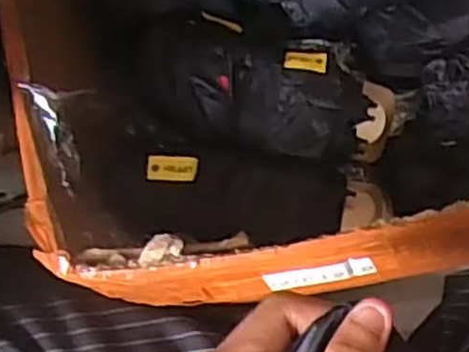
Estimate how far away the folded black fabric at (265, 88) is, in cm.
48.8
